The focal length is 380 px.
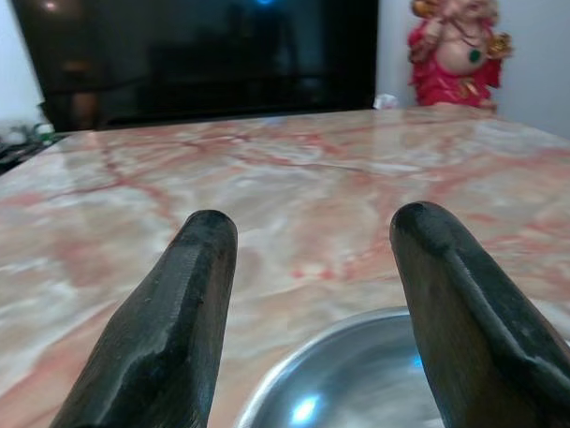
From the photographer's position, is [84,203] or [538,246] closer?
[538,246]

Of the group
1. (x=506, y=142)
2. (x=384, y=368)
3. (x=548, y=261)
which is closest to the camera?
(x=384, y=368)

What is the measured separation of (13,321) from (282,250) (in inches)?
8.33

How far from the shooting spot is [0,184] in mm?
556

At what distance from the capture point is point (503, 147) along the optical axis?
567mm

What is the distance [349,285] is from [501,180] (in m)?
0.288

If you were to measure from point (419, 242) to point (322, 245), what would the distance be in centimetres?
26.2

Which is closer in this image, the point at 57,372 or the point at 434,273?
the point at 434,273

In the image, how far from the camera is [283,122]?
0.792 metres

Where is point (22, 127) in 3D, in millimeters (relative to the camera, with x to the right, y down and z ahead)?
(-929, -306, 1349)

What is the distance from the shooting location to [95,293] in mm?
303

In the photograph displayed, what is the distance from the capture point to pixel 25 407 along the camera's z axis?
215mm

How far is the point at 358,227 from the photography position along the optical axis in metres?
0.373

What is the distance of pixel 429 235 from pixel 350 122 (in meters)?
0.717

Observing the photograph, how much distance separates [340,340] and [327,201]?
0.792 feet

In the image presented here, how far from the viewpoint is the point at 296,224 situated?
386mm

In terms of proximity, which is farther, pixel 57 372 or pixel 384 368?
pixel 57 372

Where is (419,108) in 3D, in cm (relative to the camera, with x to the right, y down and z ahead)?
(31.1, -24.3, 86.4)

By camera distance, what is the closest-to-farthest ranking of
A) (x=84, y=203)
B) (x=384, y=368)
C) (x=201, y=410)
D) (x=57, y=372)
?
(x=201, y=410) → (x=384, y=368) → (x=57, y=372) → (x=84, y=203)

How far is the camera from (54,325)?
0.274 metres

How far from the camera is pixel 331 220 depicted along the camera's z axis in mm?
388

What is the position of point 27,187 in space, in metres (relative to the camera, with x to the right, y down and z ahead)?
(-0.362, -0.037, 0.536)

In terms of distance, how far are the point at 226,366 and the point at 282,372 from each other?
2.27 inches
